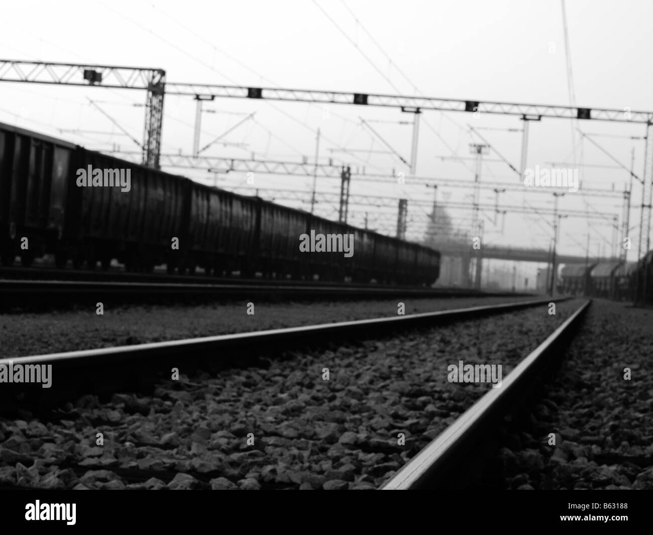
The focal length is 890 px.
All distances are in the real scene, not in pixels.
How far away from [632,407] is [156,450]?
14.1 feet

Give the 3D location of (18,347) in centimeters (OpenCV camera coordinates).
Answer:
(-253, 66, 731)

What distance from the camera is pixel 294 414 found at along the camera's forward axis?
564 centimetres

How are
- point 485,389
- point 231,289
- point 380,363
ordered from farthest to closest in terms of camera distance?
point 231,289 → point 380,363 → point 485,389

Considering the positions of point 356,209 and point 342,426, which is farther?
point 356,209

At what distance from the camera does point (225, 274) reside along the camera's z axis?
104 ft

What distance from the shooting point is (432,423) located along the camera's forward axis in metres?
5.62

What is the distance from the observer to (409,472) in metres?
3.10

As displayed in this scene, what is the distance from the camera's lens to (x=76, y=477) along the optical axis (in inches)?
140

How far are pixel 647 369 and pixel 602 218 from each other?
67.9m

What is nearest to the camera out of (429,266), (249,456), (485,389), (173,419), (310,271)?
(249,456)

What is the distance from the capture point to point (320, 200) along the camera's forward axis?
69.1m

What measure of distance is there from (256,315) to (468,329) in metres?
3.63

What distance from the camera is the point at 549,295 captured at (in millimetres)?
70250

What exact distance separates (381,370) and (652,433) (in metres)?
2.88

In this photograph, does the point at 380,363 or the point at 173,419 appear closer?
the point at 173,419

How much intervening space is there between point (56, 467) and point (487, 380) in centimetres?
498

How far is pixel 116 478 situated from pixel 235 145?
136ft

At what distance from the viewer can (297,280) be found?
37.4 meters

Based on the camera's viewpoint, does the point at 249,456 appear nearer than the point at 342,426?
Yes

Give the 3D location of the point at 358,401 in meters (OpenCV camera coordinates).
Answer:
(0.23, 0.96, 6.36)

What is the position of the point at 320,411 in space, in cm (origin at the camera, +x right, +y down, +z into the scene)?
(-4, 92, 570)

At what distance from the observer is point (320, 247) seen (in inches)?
1581
